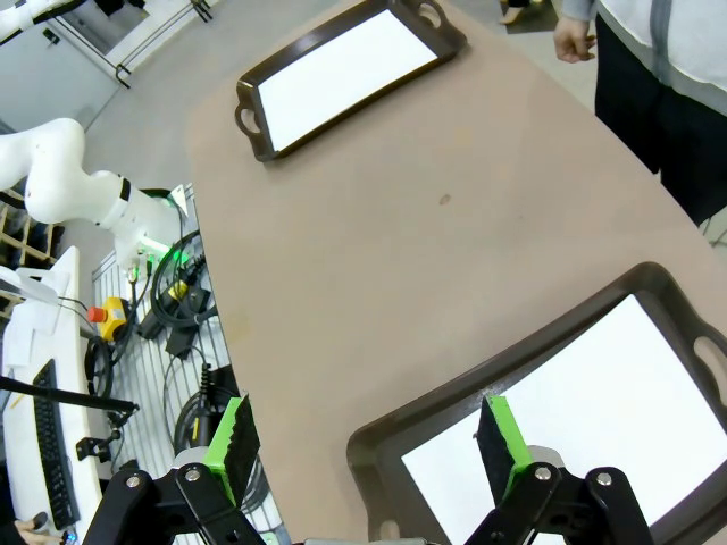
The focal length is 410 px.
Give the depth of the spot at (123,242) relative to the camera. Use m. Depth: 0.79 metres.
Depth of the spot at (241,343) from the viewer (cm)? 53 centimetres.
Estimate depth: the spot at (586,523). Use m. About 0.08 metres from the camera.
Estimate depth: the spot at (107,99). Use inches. Its depth is about 127 inches.
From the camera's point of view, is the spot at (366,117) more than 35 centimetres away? Yep.
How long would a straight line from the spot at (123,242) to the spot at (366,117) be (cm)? Roughly 59 centimetres.
